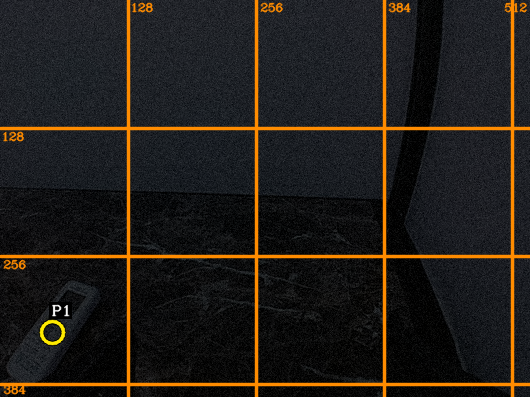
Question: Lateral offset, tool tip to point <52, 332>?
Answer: 198 mm left

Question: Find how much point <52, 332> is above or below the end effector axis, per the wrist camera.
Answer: 117 mm down

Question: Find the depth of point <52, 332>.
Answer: roughly 203 mm

